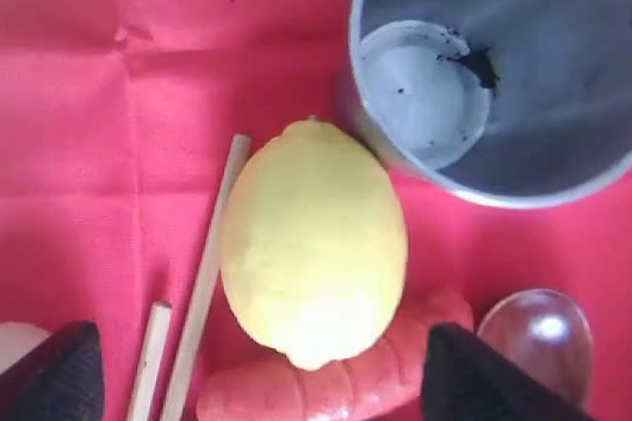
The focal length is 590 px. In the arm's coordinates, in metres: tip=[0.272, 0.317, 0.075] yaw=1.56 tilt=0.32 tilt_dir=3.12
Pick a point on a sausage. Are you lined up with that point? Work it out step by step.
Sausage: pixel (323, 396)
Going straight down, the gripper lands at: (263, 317)
Gap right in the picture: about 0.020 m
Gap up in the picture: about -0.028 m
Picture right, in the arm's axes = (cos(yaw), sin(yaw)) = (cos(1.56), sin(1.56)) = (0.011, 1.000)
Picture up, in the arm's axes = (-sin(yaw), cos(yaw)) = (-1.000, 0.011)
Move = gap right * picture right + gap up * picture up = 0.020 * (0.011, 1.000) + (-0.028) * (-1.000, 0.011) = (0.028, 0.020) m
Target = tip + move = (0.272, 0.317) + (0.028, 0.020) = (0.300, 0.337) m
Distance to move = sqrt(0.028^2 + 0.020^2) = 0.034 m
Lined up (within 0.02 m)? 0.034 >= 0.02, so no
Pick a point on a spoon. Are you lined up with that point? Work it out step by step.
Spoon: pixel (537, 338)
Going straight down, the gripper lands at: (263, 317)
Gap right in the picture: about 0.097 m
Gap up in the picture: about -0.014 m
Picture right, in the arm's axes = (cos(yaw), sin(yaw)) = (cos(1.56), sin(1.56)) = (0.011, 1.000)
Picture up, in the arm's axes = (-sin(yaw), cos(yaw)) = (-1.000, 0.011)
Move = gap right * picture right + gap up * picture up = 0.097 * (0.011, 1.000) + (-0.014) * (-1.000, 0.011) = (0.015, 0.097) m
Target = tip + move = (0.272, 0.317) + (0.015, 0.097) = (0.287, 0.414) m
Distance to move = sqrt(0.015^2 + 0.097^2) = 0.098 m
Lined up (within 0.02 m)? 0.098 >= 0.02, so no
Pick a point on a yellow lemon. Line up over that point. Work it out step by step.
Yellow lemon: pixel (314, 242)
Going straight down, the gripper lands at: (263, 317)
Gap right in the picture: about 0.013 m
Gap up in the picture: about 0.022 m
Picture right, in the arm's axes = (cos(yaw), sin(yaw)) = (cos(1.56), sin(1.56)) = (0.011, 1.000)
Picture up, in the arm's axes = (-sin(yaw), cos(yaw)) = (-1.000, 0.011)
Move = gap right * picture right + gap up * picture up = 0.013 * (0.011, 1.000) + 0.022 * (-1.000, 0.011) = (-0.022, 0.013) m
Target = tip + move = (0.272, 0.317) + (-0.022, 0.013) = (0.250, 0.330) m
Distance to move = sqrt((-0.022)^2 + 0.013^2) = 0.026 m
Lined up already (within 0.02 m)? 0.026 >= 0.02, so no
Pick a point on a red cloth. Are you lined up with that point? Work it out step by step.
Red cloth: pixel (26, 94)
Going straight down, the gripper lands at: (263, 317)
Gap right in the picture: about -0.081 m
Gap up in the picture: about 0.065 m
Picture right, in the arm's axes = (cos(yaw), sin(yaw)) = (cos(1.56), sin(1.56)) = (0.011, 1.000)
Picture up, in the arm's axes = (-sin(yaw), cos(yaw)) = (-1.000, 0.011)
Move = gap right * picture right + gap up * picture up = -0.081 * (0.011, 1.000) + 0.065 * (-1.000, 0.011) = (-0.066, -0.080) m
Target = tip + move = (0.272, 0.317) + (-0.066, -0.080) = (0.206, 0.237) m
Distance to move = sqrt((-0.066)^2 + (-0.080)^2) = 0.104 m
Lined up (within 0.02 m)? 0.104 >= 0.02, so no
